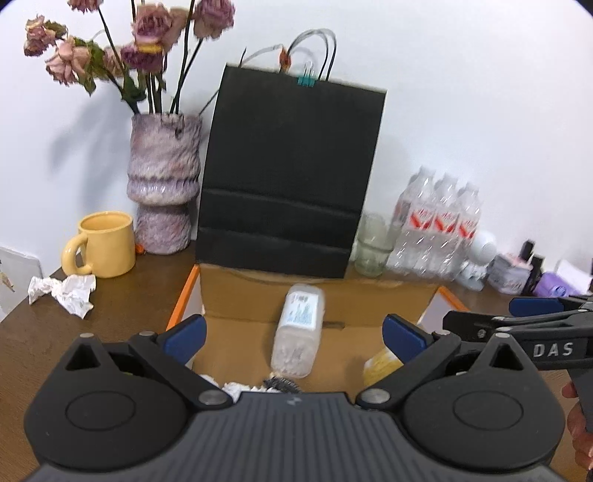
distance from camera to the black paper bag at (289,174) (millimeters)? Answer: Around 404 millimeters.
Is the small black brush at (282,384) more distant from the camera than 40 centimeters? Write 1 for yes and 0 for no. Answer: 0
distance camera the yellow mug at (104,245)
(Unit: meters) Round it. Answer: 0.33 meters.
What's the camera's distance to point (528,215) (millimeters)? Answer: Maybe 553 millimeters.
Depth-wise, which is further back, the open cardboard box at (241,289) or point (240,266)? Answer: Point (240,266) is more distant.
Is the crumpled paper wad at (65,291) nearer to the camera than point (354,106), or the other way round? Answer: The crumpled paper wad at (65,291), by the look of it.
